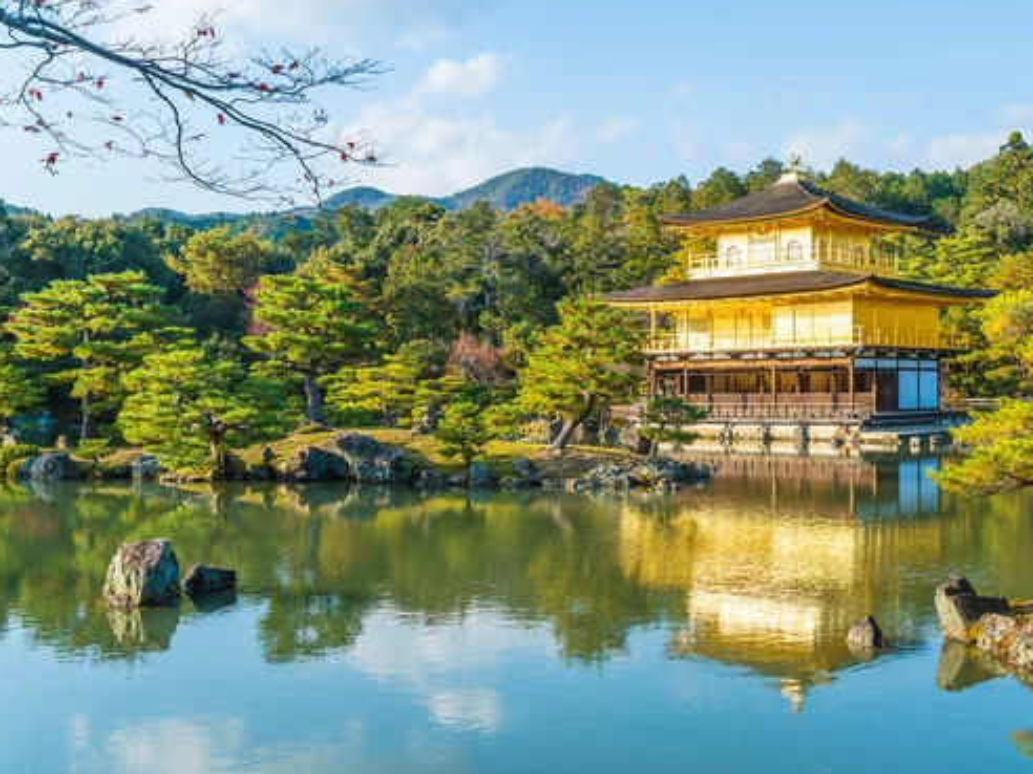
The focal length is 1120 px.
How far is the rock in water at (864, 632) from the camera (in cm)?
943.8
